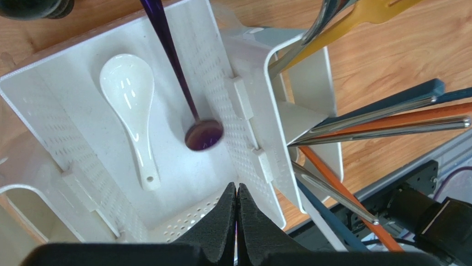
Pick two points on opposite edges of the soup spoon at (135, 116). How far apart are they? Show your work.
Physical size ≈ 13.2 cm
Edge pixels: (120, 55), (153, 189)
Size in pixels = √((153 - 120)² + (189 - 55)²) = 138 px
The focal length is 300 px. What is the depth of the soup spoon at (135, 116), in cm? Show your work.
Distance = focal length × physical size / size in pixels = 300 × 13.2 / 138 = 28.7 cm
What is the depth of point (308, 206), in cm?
21.7
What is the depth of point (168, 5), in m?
0.168
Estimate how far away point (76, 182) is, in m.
0.173
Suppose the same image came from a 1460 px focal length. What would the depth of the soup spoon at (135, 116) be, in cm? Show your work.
Distance = focal length × physical size / size in pixels = 1460 × 13.2 / 138 = 139.7 cm
